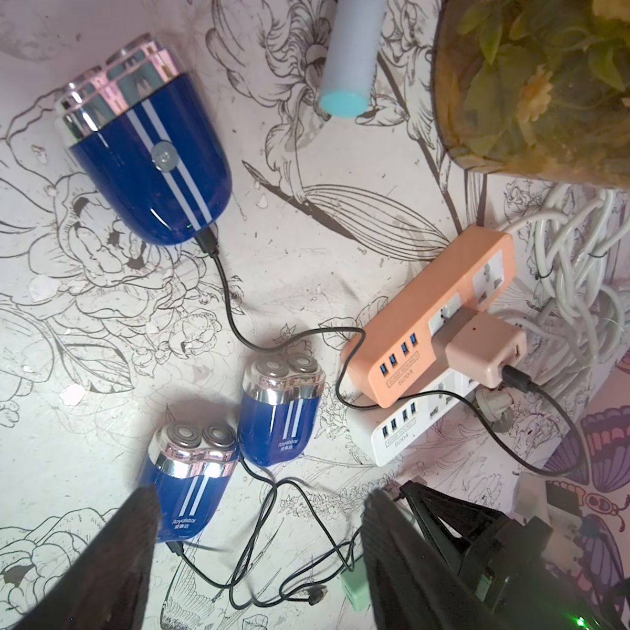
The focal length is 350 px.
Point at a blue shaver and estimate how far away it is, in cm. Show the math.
Pixel: (134, 125)
Edges: (96, 185), (203, 106)
Apparent size = √((203 − 96)² + (185 − 106)²) = 133 px
True size ≈ 5.3 cm
Distance = focal length × true size / apparent size = 350 × 5.3 / 133 = 13.9 cm
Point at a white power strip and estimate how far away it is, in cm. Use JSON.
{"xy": [382, 429], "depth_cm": 28.2}
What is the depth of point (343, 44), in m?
0.17
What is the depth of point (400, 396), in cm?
29.1
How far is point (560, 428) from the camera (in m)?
0.58
